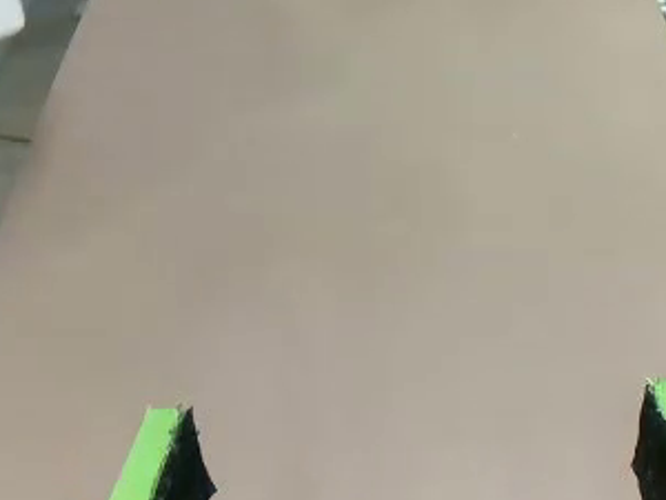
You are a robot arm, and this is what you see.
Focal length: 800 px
<question>100 centimetres: is point [29, 261] farther than that from the camera? (yes/no)</question>
<answer>no</answer>
<question>Determine the distance from point [238, 254] to point [29, 261]. I need it in cm.</question>
<answer>18 centimetres</answer>
<question>Which of point [491, 52] and point [238, 254] is the camera farther from?</question>
<answer>point [491, 52]</answer>
<question>Compute the norm of the vector from point [327, 261] to point [491, 52]. I need it in cm.</question>
<answer>27 centimetres</answer>
<question>I want to know how far point [172, 372] is from the camera. I need it in cm.</question>
<answer>56 centimetres</answer>
<question>Report the depth value at point [238, 312]. I need it in cm.</question>
<answer>58 centimetres</answer>
